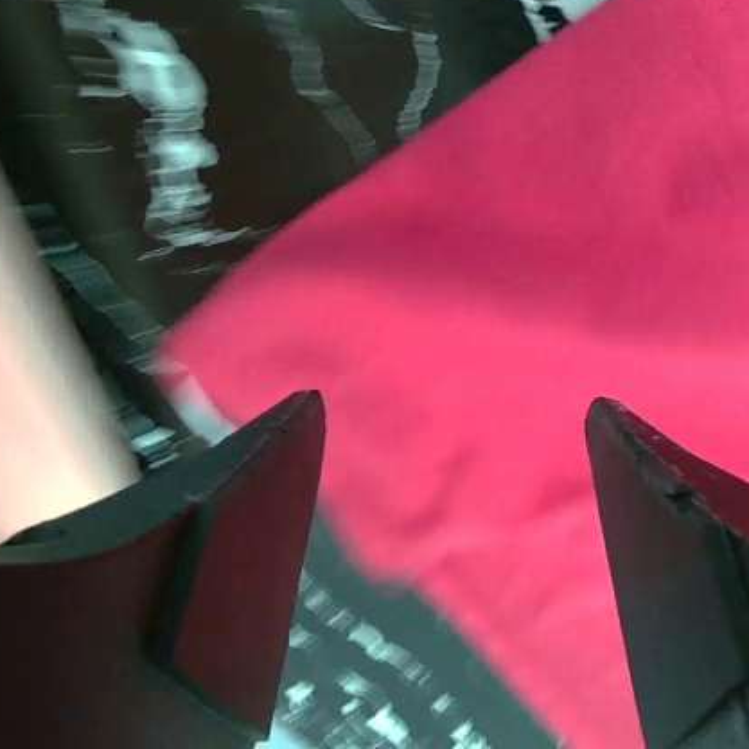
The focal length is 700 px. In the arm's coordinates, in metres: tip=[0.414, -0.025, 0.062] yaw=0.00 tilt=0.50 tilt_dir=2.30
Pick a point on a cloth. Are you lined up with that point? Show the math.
Cloth: at (735, 211)
Where the gripper would land: (518, 318)
Gap right in the picture ≈ 0.049 m
Gap up in the picture ≈ 0.038 m
Picture right, in the arm's axes = (cos(yaw), sin(yaw)) = (cos(0.00), sin(0.00)) = (1.000, 0.000)
Picture up, in the arm's axes = (-sin(yaw), cos(yaw)) = (0.000, 1.000)
Move = gap right · picture right + gap up · picture up = 0.049 · (1.000, 0.000) + 0.038 · (0.000, 1.000) = (0.049, 0.038) m
Target = tip + move = (0.414, -0.025) + (0.049, 0.038) = (0.463, 0.013) m
Length of the move = √(0.049² + 0.038²) = 0.062 m
Lined up (within 0.02 m)? 0.062 ≥ 0.02, so no
